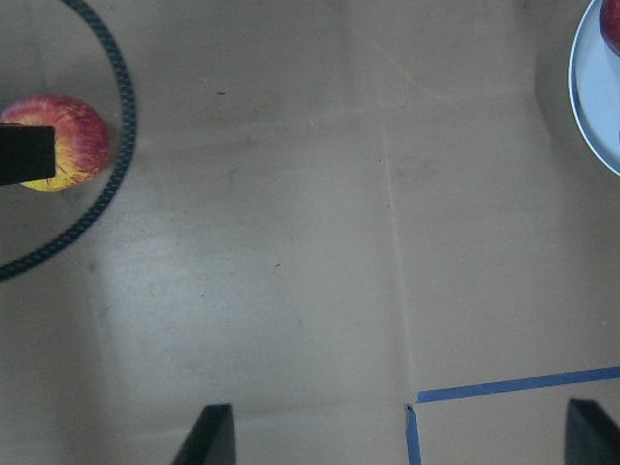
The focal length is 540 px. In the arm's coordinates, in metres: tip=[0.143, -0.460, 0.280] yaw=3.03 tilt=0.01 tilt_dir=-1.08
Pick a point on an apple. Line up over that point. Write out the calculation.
Apple: pixel (81, 136)
Where the gripper would land: (374, 260)
Error right in the image: about -0.202 m
Error up in the image: about 0.101 m
Image right, in the arm's axes = (cos(yaw), sin(yaw)) = (cos(3.03), sin(3.03)) = (-0.994, 0.111)
Image up, in the arm's axes = (-sin(yaw), cos(yaw)) = (-0.111, -0.994)
Move = error right * image right + error up * image up = -0.202 * (-0.994, 0.111) + 0.101 * (-0.111, -0.994) = (0.190, -0.123) m
Goal = tip + move = (0.143, -0.460) + (0.190, -0.123) = (0.333, -0.583) m
Length of the move = sqrt(0.190^2 + (-0.123)^2) = 0.226 m
Lined up to begin with (within 0.02 m)? 0.226 >= 0.02, so no
